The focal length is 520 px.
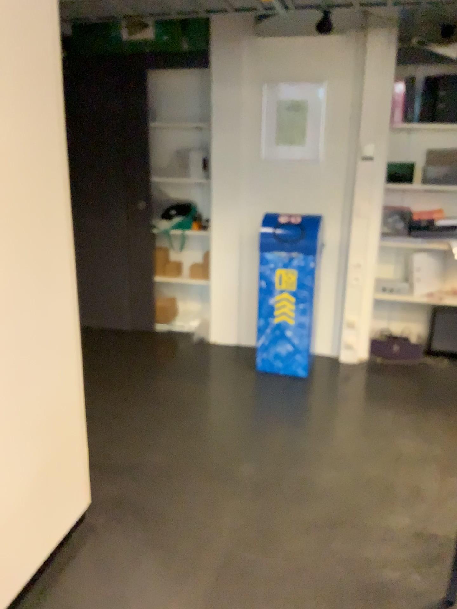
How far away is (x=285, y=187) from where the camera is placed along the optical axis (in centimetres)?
367

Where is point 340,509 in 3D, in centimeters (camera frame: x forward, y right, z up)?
(220, 47, -88)

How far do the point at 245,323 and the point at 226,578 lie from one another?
7.63ft

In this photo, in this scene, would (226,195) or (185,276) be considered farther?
(185,276)

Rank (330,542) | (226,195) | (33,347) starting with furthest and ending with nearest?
(226,195)
(330,542)
(33,347)

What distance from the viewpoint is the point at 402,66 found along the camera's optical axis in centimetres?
334

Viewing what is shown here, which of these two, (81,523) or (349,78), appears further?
(349,78)

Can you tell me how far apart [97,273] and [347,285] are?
2.03m

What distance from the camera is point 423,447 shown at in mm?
2674

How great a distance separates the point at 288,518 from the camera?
2.13 meters

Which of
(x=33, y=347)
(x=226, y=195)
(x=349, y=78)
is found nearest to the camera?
(x=33, y=347)

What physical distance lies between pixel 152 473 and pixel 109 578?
617 millimetres

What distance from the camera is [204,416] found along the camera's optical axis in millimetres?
2965

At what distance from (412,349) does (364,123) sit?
1.70 metres

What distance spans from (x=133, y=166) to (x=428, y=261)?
2.32m

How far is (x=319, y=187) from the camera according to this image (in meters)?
3.60

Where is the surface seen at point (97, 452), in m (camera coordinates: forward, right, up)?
(2.56, -0.65, -0.74)

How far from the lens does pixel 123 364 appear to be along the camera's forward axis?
3.69 meters

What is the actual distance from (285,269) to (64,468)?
1.89 meters

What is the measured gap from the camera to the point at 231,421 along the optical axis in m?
2.92

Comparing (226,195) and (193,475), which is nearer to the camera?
(193,475)

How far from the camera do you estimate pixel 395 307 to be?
4062mm

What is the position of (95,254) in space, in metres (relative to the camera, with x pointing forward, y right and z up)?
(4.24, -1.10, 0.39)
